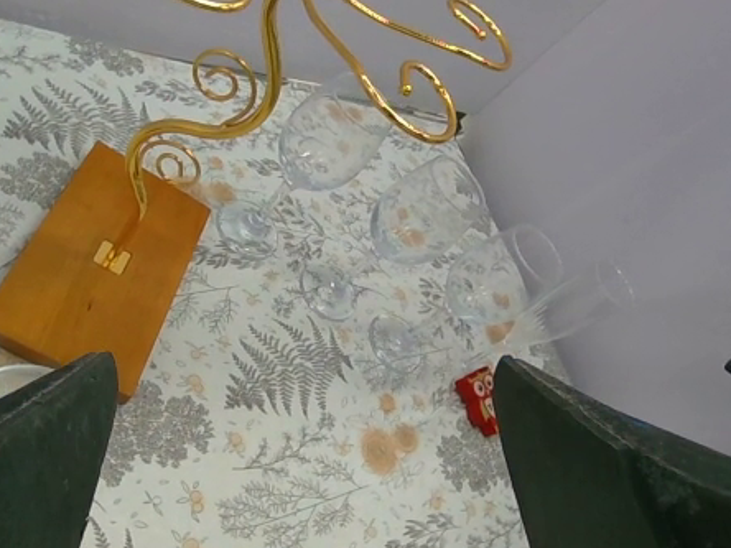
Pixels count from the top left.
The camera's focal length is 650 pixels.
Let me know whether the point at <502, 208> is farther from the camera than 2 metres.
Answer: No
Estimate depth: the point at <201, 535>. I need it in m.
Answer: 0.466 metres
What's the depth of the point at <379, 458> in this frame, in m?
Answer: 0.610 metres
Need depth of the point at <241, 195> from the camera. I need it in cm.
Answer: 67.1 centimetres
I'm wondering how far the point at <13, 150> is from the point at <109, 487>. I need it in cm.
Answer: 29.6 centimetres
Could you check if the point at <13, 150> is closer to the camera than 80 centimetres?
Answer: Yes
